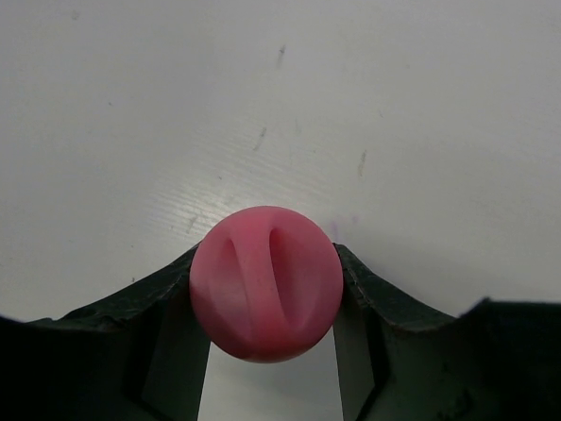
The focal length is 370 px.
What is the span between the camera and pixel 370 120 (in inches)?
8.99

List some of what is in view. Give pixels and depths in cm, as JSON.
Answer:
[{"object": "pink-capped bottle", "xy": [266, 294], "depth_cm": 9.6}]

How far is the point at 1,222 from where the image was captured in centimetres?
23.5

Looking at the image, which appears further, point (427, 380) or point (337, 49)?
point (337, 49)

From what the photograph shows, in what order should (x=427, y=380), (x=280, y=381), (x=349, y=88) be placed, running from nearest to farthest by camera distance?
(x=427, y=380)
(x=280, y=381)
(x=349, y=88)

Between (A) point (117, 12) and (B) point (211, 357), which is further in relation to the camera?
(A) point (117, 12)

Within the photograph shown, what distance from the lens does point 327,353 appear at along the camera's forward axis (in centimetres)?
21.1

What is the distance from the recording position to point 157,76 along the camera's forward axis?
0.793 ft

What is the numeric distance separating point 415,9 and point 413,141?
89 mm

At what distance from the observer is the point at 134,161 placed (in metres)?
0.235

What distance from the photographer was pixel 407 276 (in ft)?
0.702

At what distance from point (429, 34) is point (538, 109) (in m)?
0.082

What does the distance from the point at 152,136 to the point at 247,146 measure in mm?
62

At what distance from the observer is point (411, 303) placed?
0.277 ft

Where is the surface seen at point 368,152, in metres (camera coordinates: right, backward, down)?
(0.054, -0.226, -0.036)

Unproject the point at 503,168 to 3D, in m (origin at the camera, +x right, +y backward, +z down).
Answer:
(0.135, -0.219, -0.025)

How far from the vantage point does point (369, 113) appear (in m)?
0.229

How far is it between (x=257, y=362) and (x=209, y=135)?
164mm
